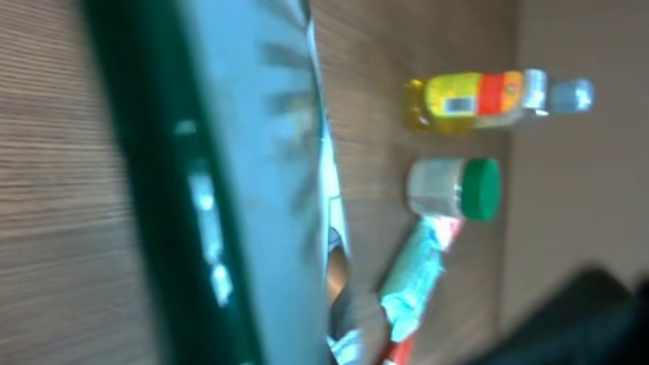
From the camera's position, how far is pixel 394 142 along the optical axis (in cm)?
46.6

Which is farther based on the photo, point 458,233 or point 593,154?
point 593,154

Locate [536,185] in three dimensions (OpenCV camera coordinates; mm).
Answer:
(392, 6, 867)

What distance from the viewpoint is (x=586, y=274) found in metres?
0.15

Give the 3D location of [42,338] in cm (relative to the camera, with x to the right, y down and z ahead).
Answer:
(-13.0, 7.2, 19.0)

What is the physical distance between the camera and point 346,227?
400 mm

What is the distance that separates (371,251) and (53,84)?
0.32 metres

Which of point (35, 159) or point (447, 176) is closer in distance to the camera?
point (35, 159)

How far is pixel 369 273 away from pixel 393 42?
0.23m

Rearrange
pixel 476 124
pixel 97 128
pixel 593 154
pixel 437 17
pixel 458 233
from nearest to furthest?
pixel 97 128
pixel 476 124
pixel 437 17
pixel 458 233
pixel 593 154

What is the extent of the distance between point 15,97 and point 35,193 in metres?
0.04

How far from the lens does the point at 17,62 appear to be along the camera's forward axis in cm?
18.0

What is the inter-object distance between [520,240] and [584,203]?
12.8cm

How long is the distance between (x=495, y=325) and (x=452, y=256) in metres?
0.30

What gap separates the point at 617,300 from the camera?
141 mm

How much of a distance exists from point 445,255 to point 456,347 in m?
0.16

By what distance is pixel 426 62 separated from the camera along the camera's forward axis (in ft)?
1.70

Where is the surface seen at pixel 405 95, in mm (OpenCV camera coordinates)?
(83, -90, 481)

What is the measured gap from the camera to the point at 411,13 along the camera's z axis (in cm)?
48.3

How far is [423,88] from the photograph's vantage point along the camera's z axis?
485mm

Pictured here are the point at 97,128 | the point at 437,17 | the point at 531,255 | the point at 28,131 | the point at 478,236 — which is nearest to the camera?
the point at 28,131

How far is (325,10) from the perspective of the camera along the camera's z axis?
0.36m

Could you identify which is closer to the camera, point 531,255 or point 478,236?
point 478,236
